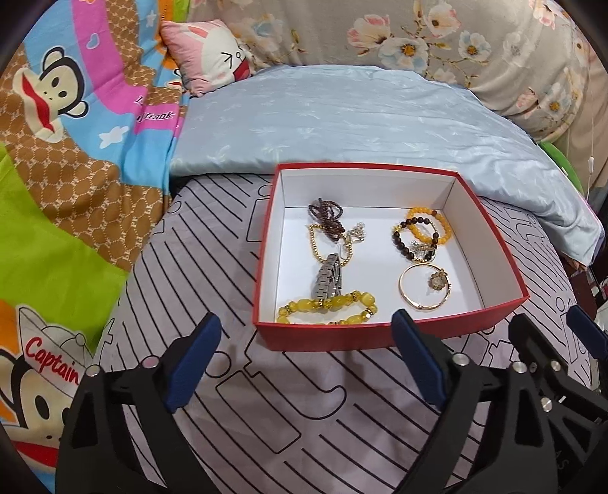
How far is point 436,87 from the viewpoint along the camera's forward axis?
68.9 cm

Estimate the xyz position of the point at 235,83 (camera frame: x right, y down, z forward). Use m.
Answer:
(-0.258, -0.613, 0.690)

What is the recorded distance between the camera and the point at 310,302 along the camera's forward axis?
0.200m

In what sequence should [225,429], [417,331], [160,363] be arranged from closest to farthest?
1. [160,363]
2. [417,331]
3. [225,429]

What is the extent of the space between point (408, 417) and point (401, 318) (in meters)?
0.123

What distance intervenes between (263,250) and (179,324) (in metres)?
0.118

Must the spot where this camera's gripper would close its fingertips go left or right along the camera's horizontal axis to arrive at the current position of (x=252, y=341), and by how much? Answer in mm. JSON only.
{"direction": "left", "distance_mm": 45}

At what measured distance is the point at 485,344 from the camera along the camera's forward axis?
0.167 metres

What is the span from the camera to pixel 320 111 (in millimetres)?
436

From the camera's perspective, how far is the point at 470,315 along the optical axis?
0.429 ft

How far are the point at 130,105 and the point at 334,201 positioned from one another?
1.568 ft

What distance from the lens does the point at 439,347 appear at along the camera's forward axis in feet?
0.233

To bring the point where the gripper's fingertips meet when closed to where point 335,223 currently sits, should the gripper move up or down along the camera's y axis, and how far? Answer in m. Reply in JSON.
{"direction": "up", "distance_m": 0.061}

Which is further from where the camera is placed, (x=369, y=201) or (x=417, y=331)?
(x=369, y=201)

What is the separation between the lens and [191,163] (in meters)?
0.325

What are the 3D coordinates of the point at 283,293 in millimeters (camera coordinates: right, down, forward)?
(-20, 44, 219)

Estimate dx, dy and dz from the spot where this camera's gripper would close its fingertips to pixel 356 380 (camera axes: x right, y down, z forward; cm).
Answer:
(4.3, 7.4, 3.4)

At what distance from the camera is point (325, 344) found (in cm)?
16.5

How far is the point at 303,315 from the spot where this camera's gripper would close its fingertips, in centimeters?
7.7

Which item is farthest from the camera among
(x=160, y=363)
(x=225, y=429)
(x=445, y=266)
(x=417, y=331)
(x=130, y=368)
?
(x=445, y=266)

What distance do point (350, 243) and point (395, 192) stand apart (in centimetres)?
9.2

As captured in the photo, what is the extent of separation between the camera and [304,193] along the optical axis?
0.914 feet

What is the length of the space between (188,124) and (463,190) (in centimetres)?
54.2

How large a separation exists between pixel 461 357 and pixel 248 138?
39.5 centimetres

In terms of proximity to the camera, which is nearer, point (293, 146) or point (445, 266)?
point (445, 266)

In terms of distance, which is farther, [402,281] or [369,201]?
[369,201]

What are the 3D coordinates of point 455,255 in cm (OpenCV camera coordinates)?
(18.2, 1.0, 23.9)
